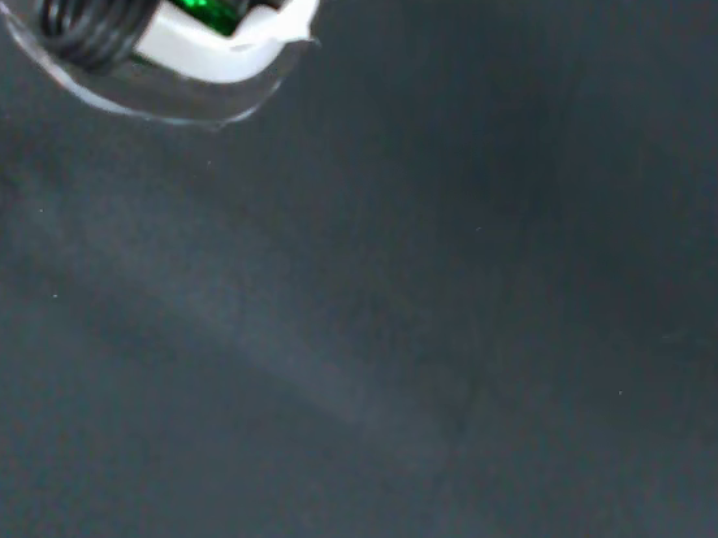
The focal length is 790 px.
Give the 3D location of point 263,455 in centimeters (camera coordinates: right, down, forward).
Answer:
(-3.9, 7.6, 32.5)

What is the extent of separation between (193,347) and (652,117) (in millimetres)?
387

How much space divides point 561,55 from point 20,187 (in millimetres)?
363

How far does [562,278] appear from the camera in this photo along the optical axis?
0.458 metres

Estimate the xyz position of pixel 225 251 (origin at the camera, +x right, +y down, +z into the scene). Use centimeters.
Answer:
(-5.8, -0.8, 34.6)

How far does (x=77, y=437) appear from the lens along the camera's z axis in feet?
0.947

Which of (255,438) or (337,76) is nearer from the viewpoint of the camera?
(255,438)

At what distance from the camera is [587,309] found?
1.509 feet

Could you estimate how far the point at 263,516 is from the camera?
1.038 feet

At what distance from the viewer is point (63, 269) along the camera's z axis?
0.306m

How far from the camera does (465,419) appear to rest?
1.270 ft

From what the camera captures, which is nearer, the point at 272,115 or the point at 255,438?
the point at 255,438

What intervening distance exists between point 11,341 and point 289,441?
11.6 centimetres

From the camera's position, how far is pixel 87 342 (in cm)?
30.2

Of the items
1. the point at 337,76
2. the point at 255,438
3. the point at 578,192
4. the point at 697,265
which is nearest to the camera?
the point at 255,438

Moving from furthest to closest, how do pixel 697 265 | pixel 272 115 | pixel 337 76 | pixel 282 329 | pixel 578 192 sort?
pixel 697 265 > pixel 578 192 > pixel 337 76 > pixel 272 115 > pixel 282 329

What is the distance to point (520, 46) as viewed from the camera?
1.674 ft

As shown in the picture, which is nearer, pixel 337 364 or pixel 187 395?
pixel 187 395

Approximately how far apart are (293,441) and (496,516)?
111 mm

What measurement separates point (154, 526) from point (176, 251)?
0.110m

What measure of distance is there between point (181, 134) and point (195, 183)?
0.079 feet

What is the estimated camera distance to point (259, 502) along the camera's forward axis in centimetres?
31.7

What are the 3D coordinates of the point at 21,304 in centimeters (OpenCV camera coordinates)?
(-12.5, 1.3, 29.3)
